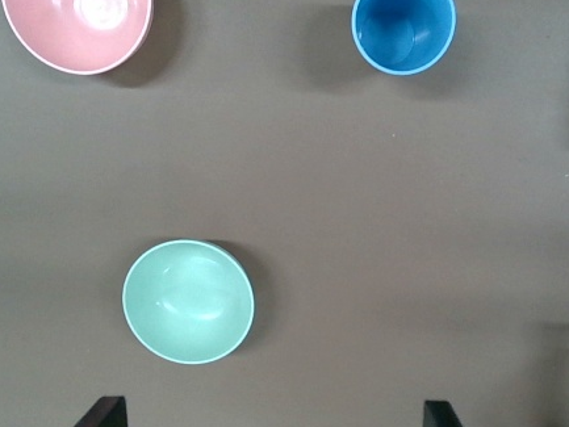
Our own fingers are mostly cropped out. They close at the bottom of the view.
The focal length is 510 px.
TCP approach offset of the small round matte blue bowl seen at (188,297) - 39.3 cm.
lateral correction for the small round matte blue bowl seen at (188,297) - Left.
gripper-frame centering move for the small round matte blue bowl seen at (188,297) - Left 12.3 cm and down 6.4 cm.
